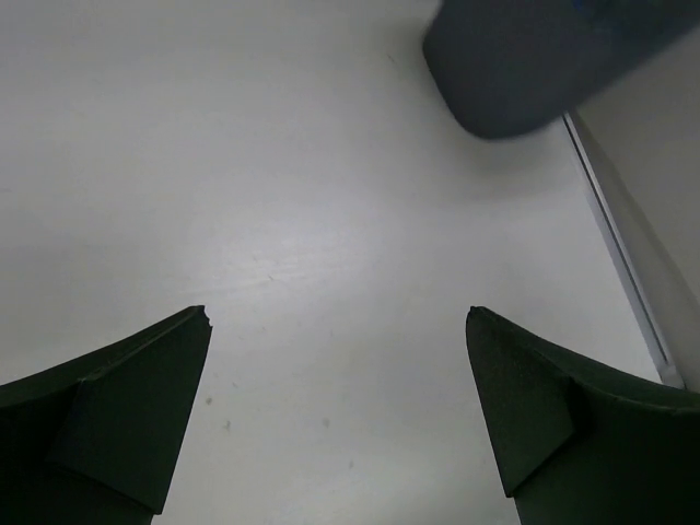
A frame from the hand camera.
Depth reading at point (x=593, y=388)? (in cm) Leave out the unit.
7.6

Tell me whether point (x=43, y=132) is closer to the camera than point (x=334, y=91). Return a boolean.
true

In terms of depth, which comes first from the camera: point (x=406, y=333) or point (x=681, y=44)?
point (x=406, y=333)

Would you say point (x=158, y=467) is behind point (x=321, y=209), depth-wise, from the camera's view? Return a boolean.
false

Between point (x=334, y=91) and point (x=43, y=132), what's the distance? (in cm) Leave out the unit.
30.6

